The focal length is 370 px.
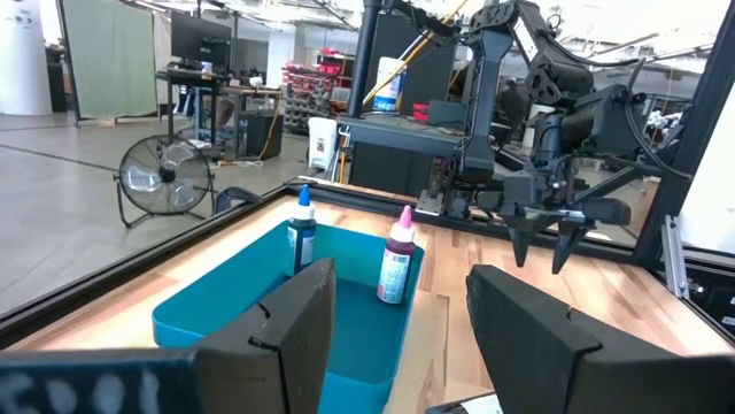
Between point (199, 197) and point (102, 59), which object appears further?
point (199, 197)

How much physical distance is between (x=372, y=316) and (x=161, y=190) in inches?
82.27

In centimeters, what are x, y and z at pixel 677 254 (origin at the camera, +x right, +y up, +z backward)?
(49.3, -7.0, -59.1)

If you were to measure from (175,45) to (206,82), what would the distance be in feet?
1.07

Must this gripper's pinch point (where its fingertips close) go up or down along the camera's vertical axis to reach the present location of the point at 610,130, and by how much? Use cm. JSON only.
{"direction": "up", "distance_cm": 10.7}

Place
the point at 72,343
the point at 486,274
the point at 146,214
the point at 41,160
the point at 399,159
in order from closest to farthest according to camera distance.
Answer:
the point at 486,274, the point at 72,343, the point at 399,159, the point at 146,214, the point at 41,160

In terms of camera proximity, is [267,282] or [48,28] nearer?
[267,282]

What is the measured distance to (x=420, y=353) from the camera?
1.199ft

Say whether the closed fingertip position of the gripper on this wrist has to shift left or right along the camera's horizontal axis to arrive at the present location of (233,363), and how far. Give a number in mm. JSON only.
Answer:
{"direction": "left", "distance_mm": 25}

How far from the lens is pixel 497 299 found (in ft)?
0.28

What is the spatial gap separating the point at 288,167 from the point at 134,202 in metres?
1.47

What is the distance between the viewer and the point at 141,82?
1.90 m

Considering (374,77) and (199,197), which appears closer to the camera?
(374,77)

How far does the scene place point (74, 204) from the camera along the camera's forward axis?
214.6 centimetres

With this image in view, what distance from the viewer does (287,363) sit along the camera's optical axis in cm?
6.1

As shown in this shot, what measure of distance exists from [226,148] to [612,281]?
3387 millimetres

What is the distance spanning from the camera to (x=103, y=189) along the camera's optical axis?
7.858ft

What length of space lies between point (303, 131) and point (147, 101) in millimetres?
2397

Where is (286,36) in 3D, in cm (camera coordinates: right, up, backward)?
(-90.8, 188.4, -399.6)

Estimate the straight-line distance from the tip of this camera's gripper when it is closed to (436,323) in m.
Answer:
0.33

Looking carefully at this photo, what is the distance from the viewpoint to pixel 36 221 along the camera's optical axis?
1907 millimetres

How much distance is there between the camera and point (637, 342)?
6.2 cm

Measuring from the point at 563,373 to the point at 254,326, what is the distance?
54 mm

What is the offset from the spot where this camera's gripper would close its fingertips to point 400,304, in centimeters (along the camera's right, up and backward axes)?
(2.5, -9.2, -33.5)

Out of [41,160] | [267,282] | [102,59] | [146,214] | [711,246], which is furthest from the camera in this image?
[41,160]

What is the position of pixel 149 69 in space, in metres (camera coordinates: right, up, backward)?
(-1.168, 0.747, -1.948)

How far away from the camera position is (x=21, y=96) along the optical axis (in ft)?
11.38
